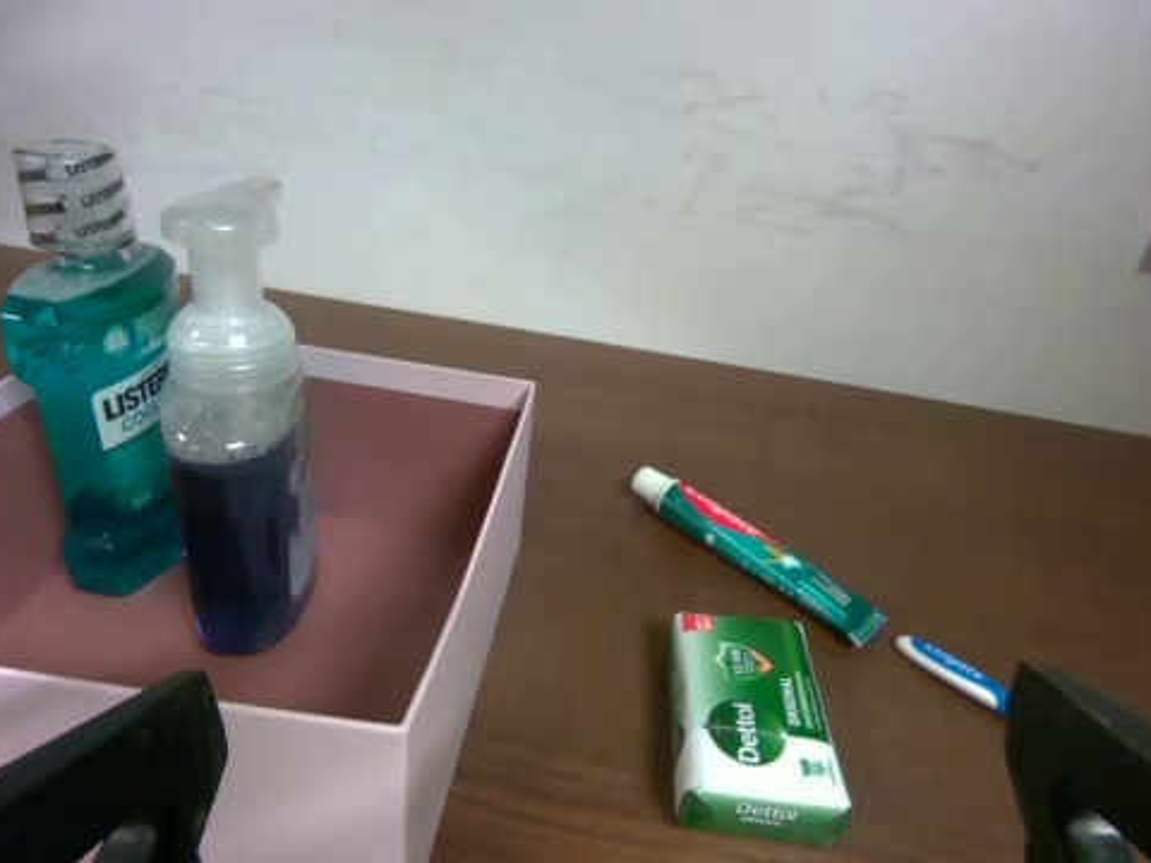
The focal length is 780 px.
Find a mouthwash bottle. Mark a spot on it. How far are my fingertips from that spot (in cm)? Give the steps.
Where the fingertips would meet: pixel (593, 714), depth ≈ 9.5 cm
Mouthwash bottle: pixel (87, 308), depth ≈ 26.6 cm
Forward = object depth - fingertip depth = 26.6 - 9.5 = 17.1 cm
Right of the fingertips ≈ -17.4 cm
Down from the fingertips ≈ -7.6 cm
Distance = sqrt(forward^2 + right^2 + down^2) = sqrt(17.1^2 + (-17.4)^2 + (-7.6)^2) = 25.6 cm
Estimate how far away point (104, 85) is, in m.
0.58
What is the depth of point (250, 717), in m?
0.18
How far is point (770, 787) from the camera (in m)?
0.26
